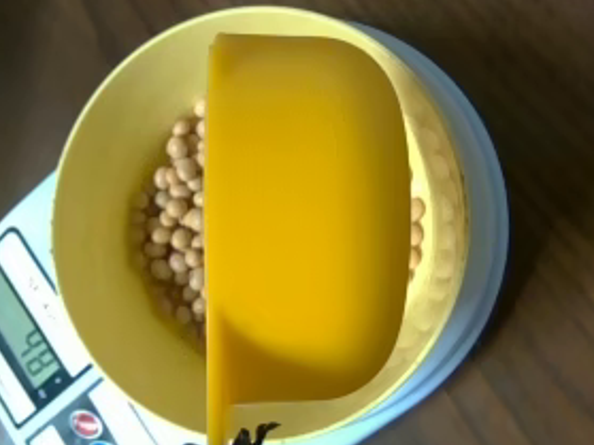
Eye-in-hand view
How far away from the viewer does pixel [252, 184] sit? ~0.097 meters
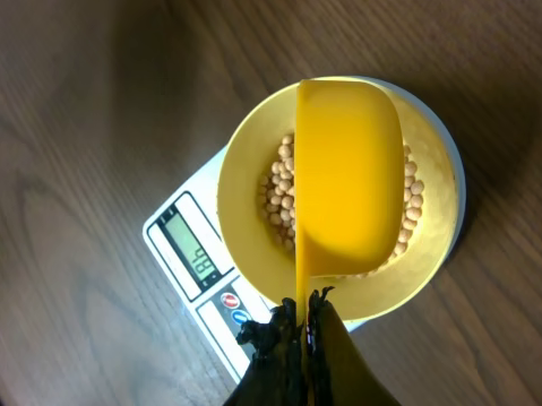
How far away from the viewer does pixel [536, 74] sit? ~0.212 meters
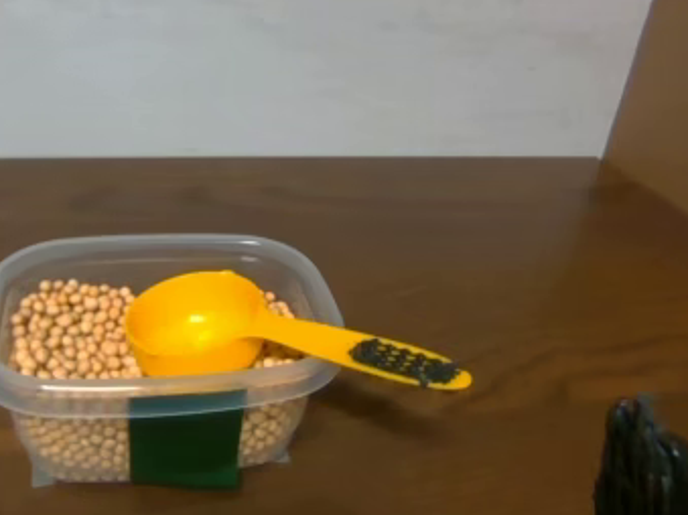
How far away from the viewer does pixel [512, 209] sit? ~0.608 meters
